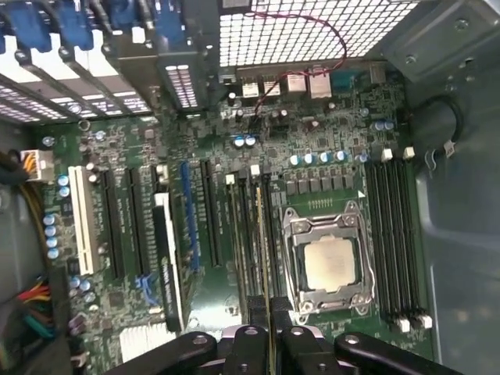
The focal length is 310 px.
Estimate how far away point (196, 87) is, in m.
0.21
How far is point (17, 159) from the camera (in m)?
0.23
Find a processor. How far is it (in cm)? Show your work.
Position in the image: (330, 266)
Edge pixels: (328, 236), (331, 291)
Size in pixels = sqrt((331 - 328)^2 + (291 - 236)^2) = 55 px
Real size: about 4.8 cm
Distance from the camera = focal length * real size / size in pixels = 310 * 4.8 / 55 = 27.1 cm
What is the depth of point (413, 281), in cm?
27.8
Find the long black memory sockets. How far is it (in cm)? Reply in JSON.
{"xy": [248, 236], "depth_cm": 26.7}
